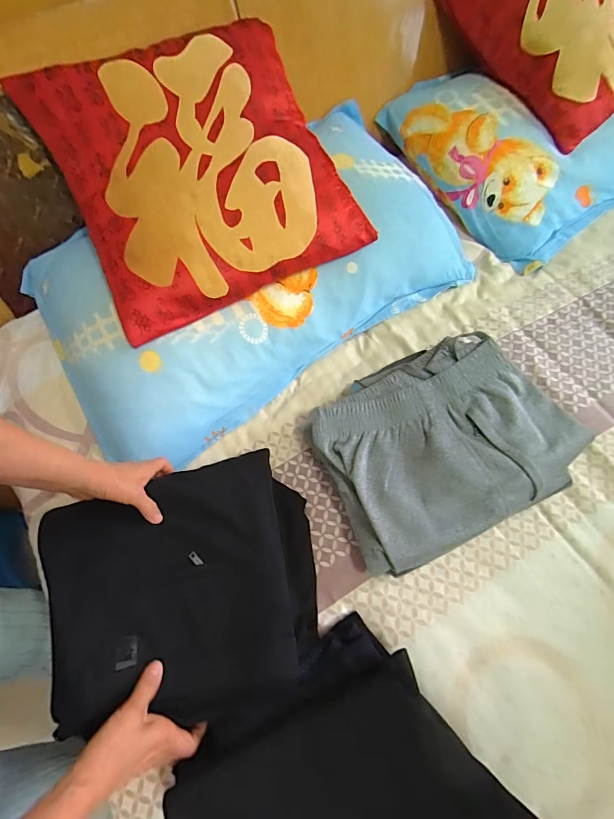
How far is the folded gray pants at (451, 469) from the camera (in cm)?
54.2
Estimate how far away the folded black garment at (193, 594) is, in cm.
48.4
